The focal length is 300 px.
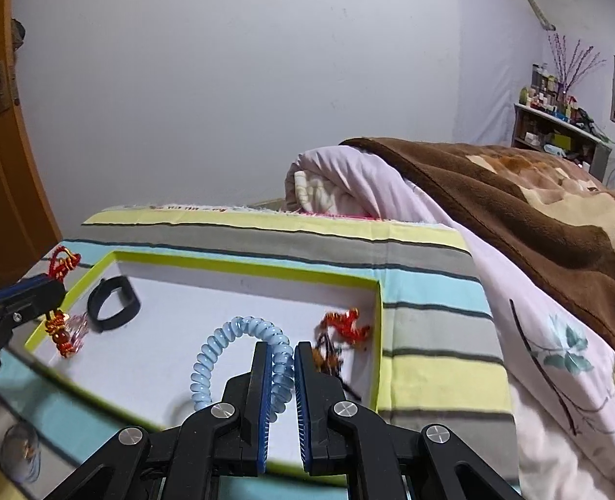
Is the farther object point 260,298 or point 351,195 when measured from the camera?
point 351,195

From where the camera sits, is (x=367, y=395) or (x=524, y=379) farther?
(x=524, y=379)

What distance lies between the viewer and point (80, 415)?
5.91 inches

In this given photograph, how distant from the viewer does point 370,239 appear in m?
0.34

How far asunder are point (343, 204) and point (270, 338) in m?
0.47

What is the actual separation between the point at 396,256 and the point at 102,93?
121.9 centimetres

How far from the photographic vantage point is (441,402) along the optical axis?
0.556ft

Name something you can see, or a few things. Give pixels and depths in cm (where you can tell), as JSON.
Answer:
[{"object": "red-orange beaded charm", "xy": [342, 330], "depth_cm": 21.3}, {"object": "light-blue spiral hair tie", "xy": [229, 339]}]

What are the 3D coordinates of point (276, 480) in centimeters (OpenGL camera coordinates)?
(-1.5, -13.1, -13.4)

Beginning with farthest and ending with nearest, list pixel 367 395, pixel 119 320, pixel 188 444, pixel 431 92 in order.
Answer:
pixel 431 92 → pixel 119 320 → pixel 367 395 → pixel 188 444

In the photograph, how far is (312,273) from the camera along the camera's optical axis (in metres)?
0.24

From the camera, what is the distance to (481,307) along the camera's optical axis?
247 mm

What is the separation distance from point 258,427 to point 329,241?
0.28 meters

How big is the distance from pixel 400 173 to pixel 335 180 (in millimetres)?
132

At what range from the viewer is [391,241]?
1.091 feet

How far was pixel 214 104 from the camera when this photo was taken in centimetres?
107.3

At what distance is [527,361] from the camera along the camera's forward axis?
269 millimetres

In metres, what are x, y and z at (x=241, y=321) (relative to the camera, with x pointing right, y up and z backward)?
(-0.031, -0.033, -0.135)
